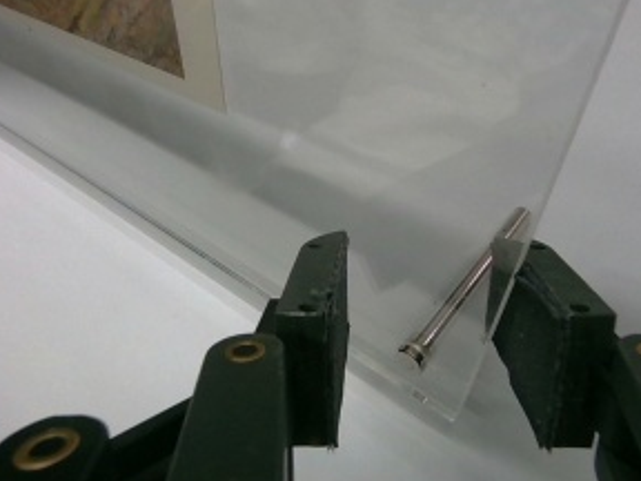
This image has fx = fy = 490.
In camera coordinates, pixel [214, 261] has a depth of 16.4 centimetres.
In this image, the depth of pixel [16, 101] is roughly 23.7 centimetres.
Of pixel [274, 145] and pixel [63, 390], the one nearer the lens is pixel [63, 390].
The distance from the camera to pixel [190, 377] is 14.3 centimetres.
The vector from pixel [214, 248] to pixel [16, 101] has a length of 14.0 centimetres.
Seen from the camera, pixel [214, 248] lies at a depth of 16.7 centimetres.
